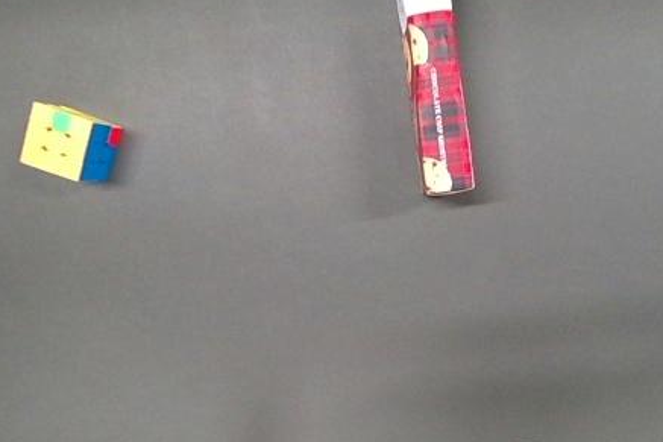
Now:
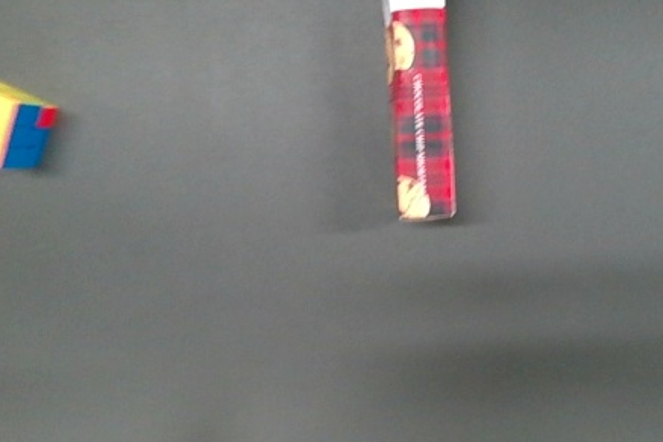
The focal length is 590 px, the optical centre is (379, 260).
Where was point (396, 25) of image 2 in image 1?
[412, 27]
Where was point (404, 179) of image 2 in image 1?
[428, 159]
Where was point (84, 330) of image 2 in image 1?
[152, 322]
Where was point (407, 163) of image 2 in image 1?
[429, 145]
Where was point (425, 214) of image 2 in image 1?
[449, 189]
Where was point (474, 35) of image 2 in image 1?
[480, 35]
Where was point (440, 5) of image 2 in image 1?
[448, 7]
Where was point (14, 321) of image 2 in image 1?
[92, 317]
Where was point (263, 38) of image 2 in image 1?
[296, 53]
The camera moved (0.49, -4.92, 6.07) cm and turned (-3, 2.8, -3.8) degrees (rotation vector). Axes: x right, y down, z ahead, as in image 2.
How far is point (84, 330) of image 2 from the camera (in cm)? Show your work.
In image 1: (152, 322)
Lens distortion: small
Corrected for the turn = (152, 322) rotated by (3, -2.8, 3.8) degrees = (116, 275)
Shift in y = 275 - 330 = -55 px
Pixels from centre = 275 - 260 = 15 px
Depth = (focal length * move down - pixels from centre * move ahead) / shift = (590 * (-4.92) - 15 * 6.07) / (-55) = (-2902.8 - 91.05) / (-55) = -2993.85 / (-55) = 54.4 cm
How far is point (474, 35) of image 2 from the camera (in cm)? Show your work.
In image 1: (480, 35)
Lens distortion: small
Corrected for the turn = (480, 35) rotated by (3, -2.8, 3.8) degrees = (468, 7)
Shift in y = 7 - 35 = -28 px
Pixels from centre = 7 - 260 = -253 px
Depth = (focal length * move down - pixels from centre * move ahead) / shift = (590 * (-4.92) - (-253) * 6.07) / (-28) = (-2902.8 - (-1535.71)) / (-28) = -1367.09 / (-28) = 48.8 cm
